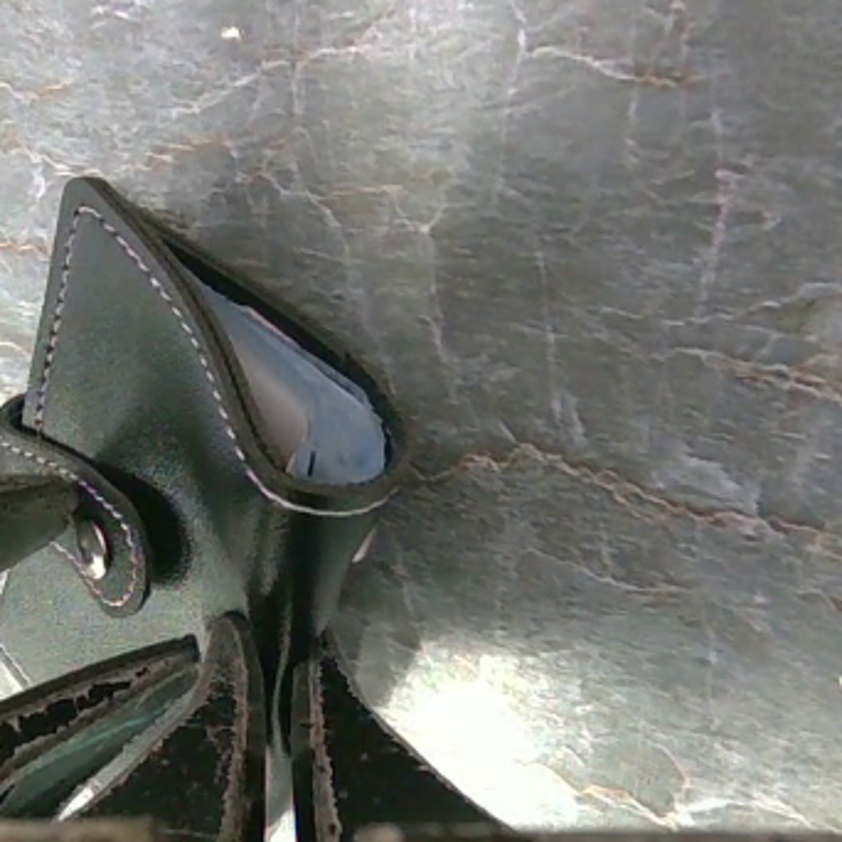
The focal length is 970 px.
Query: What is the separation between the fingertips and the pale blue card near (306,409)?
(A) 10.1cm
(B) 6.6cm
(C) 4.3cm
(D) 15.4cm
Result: C
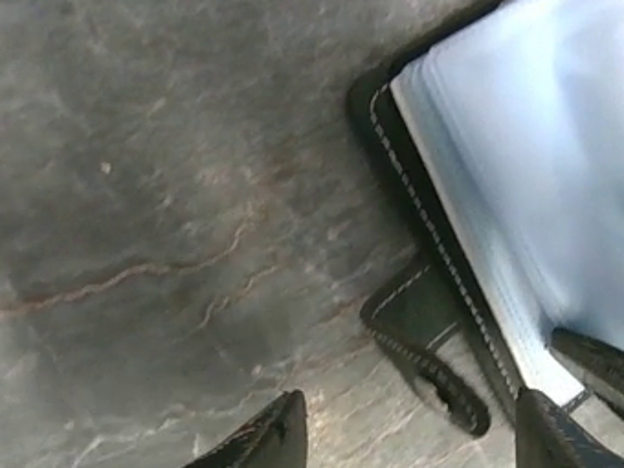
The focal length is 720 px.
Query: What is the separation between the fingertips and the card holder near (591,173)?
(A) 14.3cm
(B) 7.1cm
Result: B
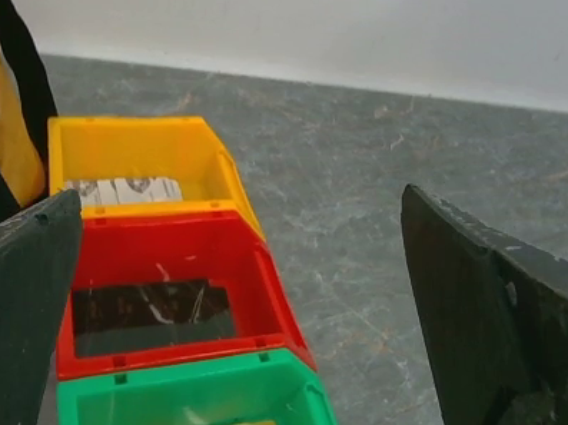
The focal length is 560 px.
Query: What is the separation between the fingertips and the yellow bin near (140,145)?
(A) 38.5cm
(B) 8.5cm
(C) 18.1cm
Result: A
